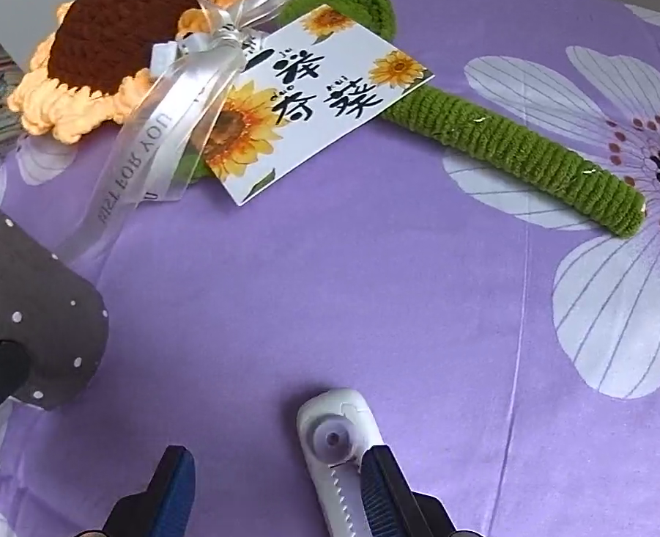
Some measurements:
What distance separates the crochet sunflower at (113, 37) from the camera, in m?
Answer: 0.230 m
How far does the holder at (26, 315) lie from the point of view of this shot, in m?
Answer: 0.135 m
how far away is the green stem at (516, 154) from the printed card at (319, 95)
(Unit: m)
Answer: 0.092 m
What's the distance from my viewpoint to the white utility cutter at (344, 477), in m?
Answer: 0.134 m
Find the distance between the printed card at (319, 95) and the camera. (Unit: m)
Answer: 0.201 m
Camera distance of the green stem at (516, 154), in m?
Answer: 0.176 m
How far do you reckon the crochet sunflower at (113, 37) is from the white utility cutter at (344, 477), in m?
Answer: 0.270 m
